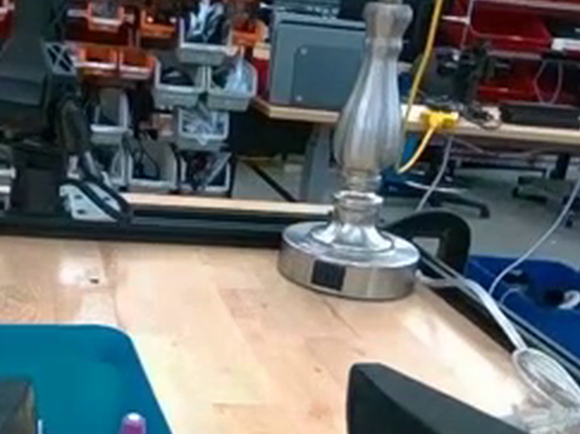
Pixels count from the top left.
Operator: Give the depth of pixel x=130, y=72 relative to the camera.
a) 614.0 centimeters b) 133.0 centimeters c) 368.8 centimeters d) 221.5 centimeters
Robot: d)
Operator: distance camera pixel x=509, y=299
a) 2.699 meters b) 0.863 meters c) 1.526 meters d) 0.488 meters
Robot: a)
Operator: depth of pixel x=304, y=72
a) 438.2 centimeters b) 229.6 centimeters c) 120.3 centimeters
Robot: b)
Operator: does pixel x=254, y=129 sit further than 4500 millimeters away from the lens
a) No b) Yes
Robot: a)
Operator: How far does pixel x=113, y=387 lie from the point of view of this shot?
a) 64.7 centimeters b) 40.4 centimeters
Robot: b)
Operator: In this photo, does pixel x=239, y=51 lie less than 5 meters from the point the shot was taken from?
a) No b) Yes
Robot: b)
